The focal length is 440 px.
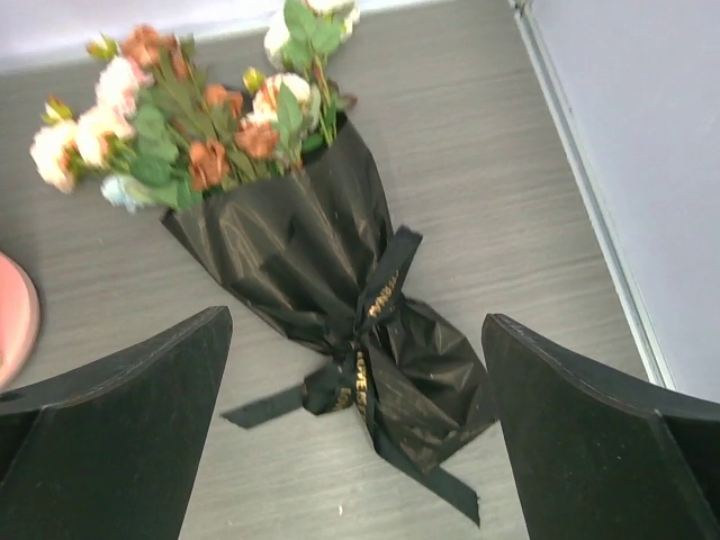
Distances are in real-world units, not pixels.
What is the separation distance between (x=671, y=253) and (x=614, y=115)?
6.74 inches

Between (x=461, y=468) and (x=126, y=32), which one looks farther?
(x=126, y=32)

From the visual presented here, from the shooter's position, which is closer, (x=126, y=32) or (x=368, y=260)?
(x=368, y=260)

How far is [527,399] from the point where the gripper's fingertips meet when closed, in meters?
0.06

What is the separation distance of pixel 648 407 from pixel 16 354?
0.56 metres

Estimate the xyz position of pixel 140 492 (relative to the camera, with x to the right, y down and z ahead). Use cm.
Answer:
(-4.7, 4.7, 9.2)

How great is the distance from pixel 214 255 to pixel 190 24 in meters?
0.37

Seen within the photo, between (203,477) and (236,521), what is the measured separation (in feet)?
0.18

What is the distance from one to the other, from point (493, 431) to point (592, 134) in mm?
383

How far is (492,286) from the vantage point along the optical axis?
498 mm

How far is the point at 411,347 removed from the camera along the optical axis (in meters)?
0.44

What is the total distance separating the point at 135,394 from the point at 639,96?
0.55 m

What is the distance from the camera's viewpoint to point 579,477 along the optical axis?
3.29 inches

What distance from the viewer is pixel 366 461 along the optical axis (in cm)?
45.1

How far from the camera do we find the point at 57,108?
51.4 cm

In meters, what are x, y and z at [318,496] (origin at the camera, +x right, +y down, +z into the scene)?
(-0.043, 0.229, 0.442)

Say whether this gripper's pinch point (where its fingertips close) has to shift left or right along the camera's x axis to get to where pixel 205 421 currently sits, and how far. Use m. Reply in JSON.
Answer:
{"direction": "left", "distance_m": 0.043}

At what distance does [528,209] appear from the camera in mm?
524

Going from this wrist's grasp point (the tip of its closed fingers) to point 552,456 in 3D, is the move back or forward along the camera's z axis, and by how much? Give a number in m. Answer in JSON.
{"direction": "back", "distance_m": 0.054}

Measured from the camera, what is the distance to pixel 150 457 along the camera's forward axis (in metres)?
0.10

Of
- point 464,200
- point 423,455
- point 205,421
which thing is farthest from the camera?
point 464,200

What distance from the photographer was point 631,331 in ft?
1.60

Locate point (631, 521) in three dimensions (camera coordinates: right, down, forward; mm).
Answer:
(45, 42, 72)

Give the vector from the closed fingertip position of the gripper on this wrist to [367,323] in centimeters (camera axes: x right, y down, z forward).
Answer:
(0.8, 3.4, 27.8)

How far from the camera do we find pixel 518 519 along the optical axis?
0.44 m

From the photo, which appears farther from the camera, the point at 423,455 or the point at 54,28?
the point at 54,28

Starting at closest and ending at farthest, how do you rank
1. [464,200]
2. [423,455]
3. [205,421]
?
[205,421] → [423,455] → [464,200]
